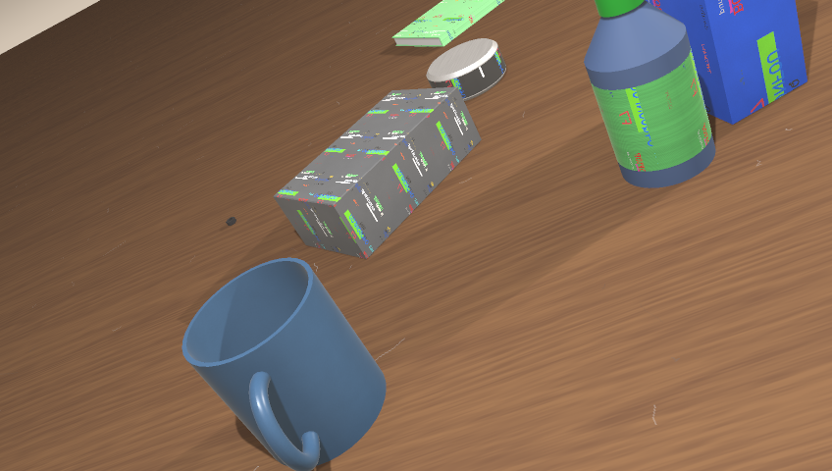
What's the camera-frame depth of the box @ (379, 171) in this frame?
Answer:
Somewhere near 58.0 cm.
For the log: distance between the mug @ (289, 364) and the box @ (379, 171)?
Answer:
About 23.7 cm.
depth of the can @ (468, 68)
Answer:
Its depth is about 72.6 cm.
